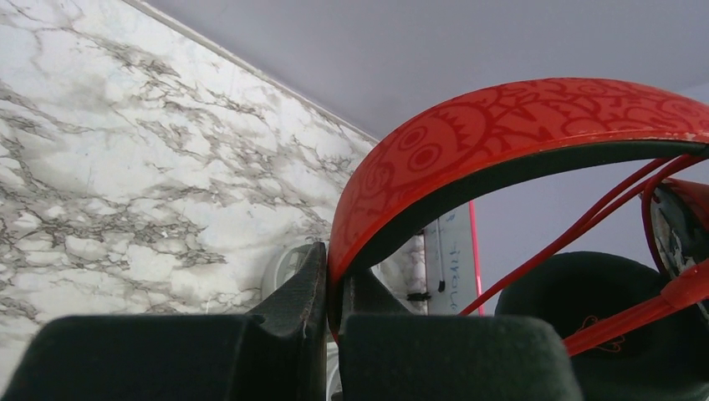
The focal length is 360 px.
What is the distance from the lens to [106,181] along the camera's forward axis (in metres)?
0.426

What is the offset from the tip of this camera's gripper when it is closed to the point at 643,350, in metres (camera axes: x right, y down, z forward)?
(0.128, 0.043, 0.002)

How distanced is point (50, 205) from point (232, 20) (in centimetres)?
35.6

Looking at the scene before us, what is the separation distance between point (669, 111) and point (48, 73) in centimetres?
55.2

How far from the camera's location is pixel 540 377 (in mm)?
30

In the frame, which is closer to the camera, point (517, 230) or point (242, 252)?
point (242, 252)

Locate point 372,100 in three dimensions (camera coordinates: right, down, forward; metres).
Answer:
(0.029, -0.210, 0.728)

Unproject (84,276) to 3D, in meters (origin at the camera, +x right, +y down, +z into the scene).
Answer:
(-0.299, 0.078, 0.390)

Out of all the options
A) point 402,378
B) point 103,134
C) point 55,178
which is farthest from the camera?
point 103,134

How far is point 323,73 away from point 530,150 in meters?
0.623

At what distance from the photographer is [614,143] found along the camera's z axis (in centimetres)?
8.5

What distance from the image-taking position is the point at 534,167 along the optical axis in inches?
3.66

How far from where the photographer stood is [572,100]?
8.8 centimetres

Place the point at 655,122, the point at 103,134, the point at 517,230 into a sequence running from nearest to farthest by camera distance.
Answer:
the point at 655,122 < the point at 103,134 < the point at 517,230

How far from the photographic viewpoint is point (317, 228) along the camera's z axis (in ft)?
2.139

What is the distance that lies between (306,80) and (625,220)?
66.7 centimetres

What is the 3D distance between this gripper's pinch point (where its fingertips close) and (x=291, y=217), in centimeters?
47.8

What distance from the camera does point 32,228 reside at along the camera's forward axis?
368 mm

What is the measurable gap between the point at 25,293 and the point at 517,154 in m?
0.464

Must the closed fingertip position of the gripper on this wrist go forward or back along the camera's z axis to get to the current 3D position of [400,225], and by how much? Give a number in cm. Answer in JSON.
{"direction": "back", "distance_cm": 4.6}

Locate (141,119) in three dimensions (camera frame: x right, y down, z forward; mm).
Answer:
(-285, -113, 472)

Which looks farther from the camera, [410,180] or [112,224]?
[112,224]

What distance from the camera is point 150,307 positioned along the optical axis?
1.411ft

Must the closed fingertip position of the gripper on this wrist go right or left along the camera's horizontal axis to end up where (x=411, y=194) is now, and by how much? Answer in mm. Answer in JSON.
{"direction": "right", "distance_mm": 21}

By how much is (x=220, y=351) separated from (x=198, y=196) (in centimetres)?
52.0

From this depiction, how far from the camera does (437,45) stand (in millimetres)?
587

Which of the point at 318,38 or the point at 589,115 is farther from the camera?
the point at 318,38
